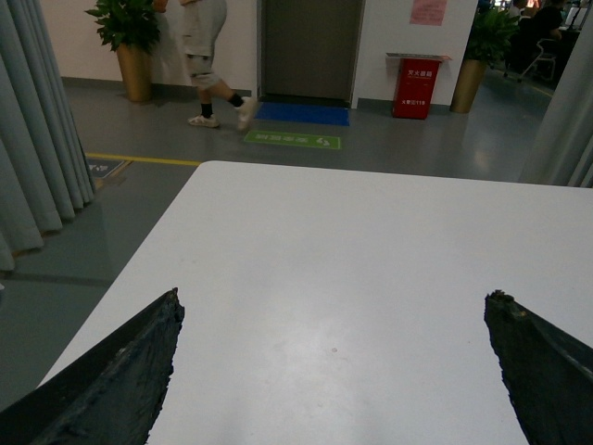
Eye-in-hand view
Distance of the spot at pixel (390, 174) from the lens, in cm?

70.3 centimetres

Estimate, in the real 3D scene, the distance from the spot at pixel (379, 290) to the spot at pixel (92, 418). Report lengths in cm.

38.1 centimetres

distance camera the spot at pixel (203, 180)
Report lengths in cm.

65.6 centimetres

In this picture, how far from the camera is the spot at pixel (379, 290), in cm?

41.9 centimetres

